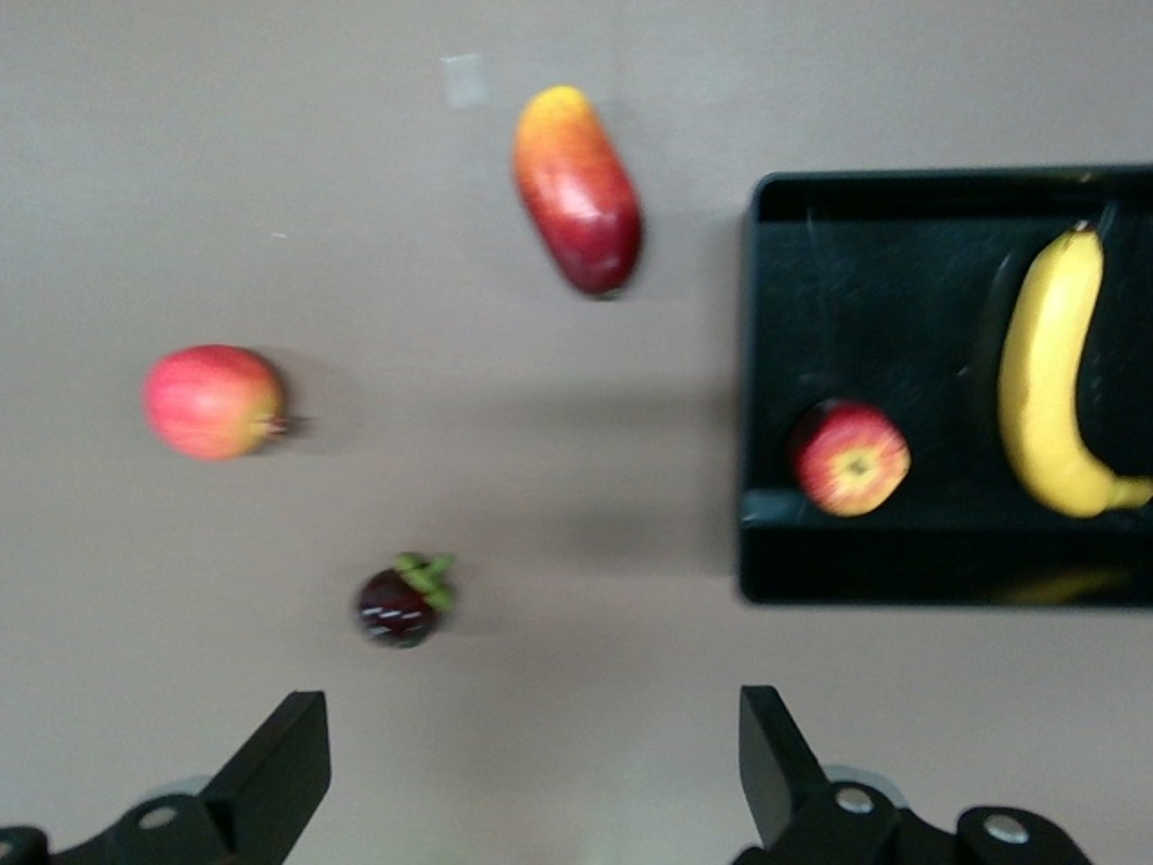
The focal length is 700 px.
For my lab report, what is the width of the apple at (851, 458) in mm? No need to be exact. -> 70 millimeters
What's the straight distance from the banana at (1063, 476) over to the oblong red-yellow fruit at (573, 184) in mm? No need to be exact. -> 357 millimeters
Not the length, the width: how wide is the oblong red-yellow fruit at (573, 184) in mm? No need to be exact. -> 61 millimeters
Can you estimate how long the oblong red-yellow fruit at (573, 184) is in mm? No need to be exact. -> 119 millimeters
